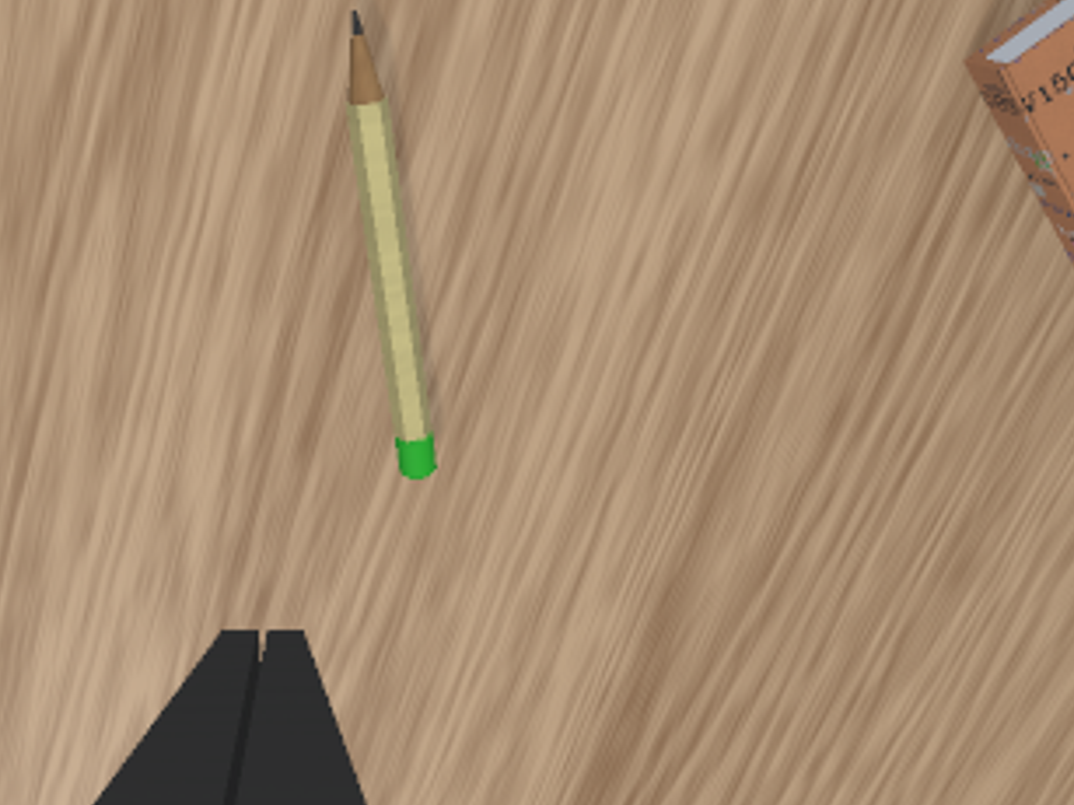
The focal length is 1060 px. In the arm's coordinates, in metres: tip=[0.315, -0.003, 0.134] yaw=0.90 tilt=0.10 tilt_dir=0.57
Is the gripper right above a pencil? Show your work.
Pencil: pixel (390, 260)
Going straight down, the gripper lands at: (263, 271)
Error right in the picture ≈ 0.026 m
Error up in the picture ≈ 0.004 m
Picture right, in the arm's axes = (cos(yaw), sin(yaw)) = (cos(0.90), sin(0.90)) = (0.622, 0.783)
Picture up, in the arm's axes = (-sin(yaw), cos(yaw)) = (-0.783, 0.622)
Move = error right × picture right + error up × picture up = 0.026 × (0.622, 0.783) + 0.004 × (-0.783, 0.622) = (0.013, 0.023) m
Target = tip + move = (0.315, -0.003) + (0.013, 0.023) = (0.328, 0.020) m
Length of the move = √(0.013² + 0.023²) = 0.026 m
Lined up (within 0.02 m)? 0.026 ≥ 0.02, so no
